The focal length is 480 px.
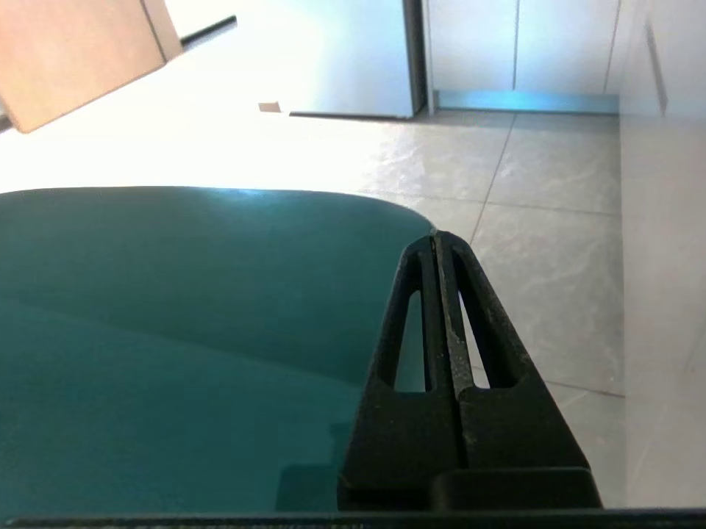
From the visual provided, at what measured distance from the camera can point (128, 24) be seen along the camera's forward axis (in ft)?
9.169

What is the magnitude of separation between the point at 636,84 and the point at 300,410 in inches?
51.29

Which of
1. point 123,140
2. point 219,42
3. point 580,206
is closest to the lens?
point 580,206

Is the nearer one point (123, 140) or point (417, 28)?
point (417, 28)

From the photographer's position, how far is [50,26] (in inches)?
95.27

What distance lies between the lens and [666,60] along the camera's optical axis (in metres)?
0.760

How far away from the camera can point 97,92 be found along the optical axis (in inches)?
105.89

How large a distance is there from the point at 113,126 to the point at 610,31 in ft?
7.097

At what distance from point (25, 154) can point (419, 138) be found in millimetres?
1772

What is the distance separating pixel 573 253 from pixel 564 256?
0.078 ft

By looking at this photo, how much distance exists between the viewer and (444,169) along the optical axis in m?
1.560

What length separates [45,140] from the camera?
232.6cm

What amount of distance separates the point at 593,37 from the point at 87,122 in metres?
2.313

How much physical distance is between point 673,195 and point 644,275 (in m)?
0.169

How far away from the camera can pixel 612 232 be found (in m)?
1.175

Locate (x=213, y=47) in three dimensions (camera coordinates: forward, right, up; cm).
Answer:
(320.9, -91.5, 144.0)

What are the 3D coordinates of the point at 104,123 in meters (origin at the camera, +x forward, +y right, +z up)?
(2.392, -1.199, 0.682)

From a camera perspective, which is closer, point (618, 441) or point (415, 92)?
point (618, 441)

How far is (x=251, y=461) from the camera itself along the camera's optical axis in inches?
7.46

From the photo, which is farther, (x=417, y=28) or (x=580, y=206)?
(x=417, y=28)

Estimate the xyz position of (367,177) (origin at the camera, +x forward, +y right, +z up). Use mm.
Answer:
(1596, 52, 293)

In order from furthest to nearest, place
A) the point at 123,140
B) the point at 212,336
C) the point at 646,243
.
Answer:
the point at 123,140
the point at 646,243
the point at 212,336

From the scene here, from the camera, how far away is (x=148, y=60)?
2.941 meters
